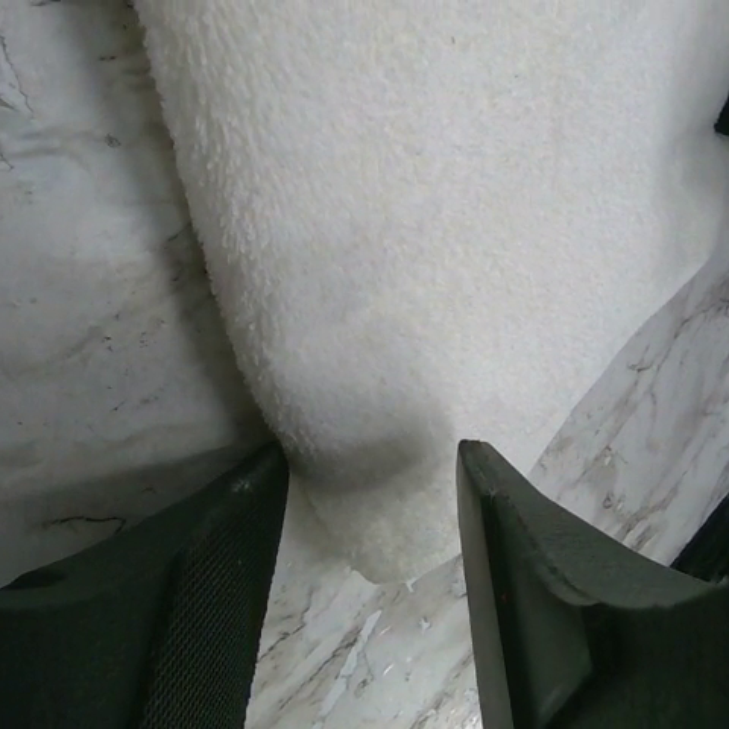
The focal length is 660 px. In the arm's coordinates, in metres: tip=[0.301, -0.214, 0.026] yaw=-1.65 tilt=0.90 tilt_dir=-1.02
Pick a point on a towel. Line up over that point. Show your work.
Towel: pixel (468, 186)
Spot straight below the gripper: (365, 452)
Gap right in the image ≈ 0.033 m
Gap up in the image ≈ 0.057 m
Image right, in the arm's axes = (cos(yaw), sin(yaw)) = (cos(-1.65), sin(-1.65)) = (-0.079, -0.997)
Image up, in the arm's axes = (-sin(yaw), cos(yaw)) = (0.997, -0.079)
Move = gap right × image right + gap up × image up = 0.033 × (-0.079, -0.997) + 0.057 × (0.997, -0.079) = (0.054, -0.037) m
Goal = tip + move = (0.301, -0.214) + (0.054, -0.037) = (0.355, -0.251) m
Distance to move = √(0.054² + (-0.037)²) = 0.065 m
Lined up to begin with (within 0.02 m)? 0.065 ≥ 0.02, so no
